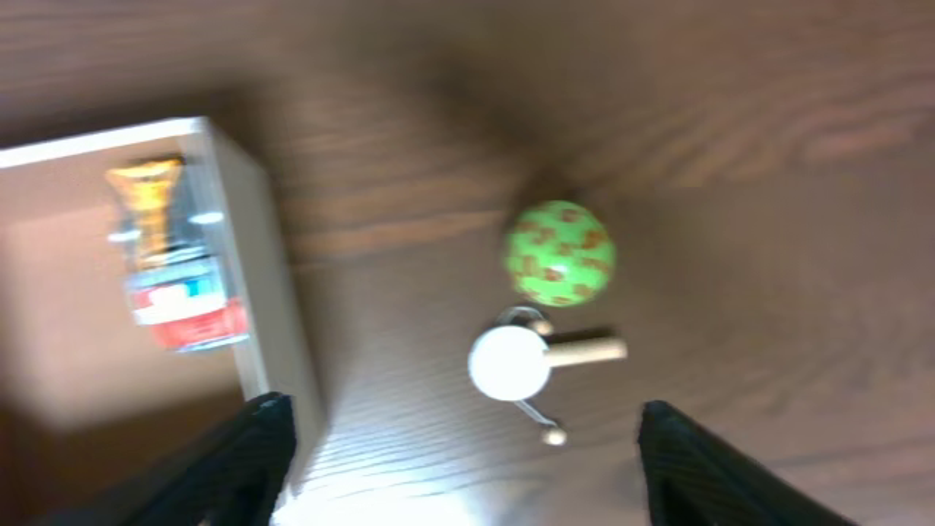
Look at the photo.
the green ball width across: 2.6 in
nearest pick (the green ball, the white disc): the green ball
the white disc seen at (509, 363) → the green ball seen at (560, 252) length: 3.8 in
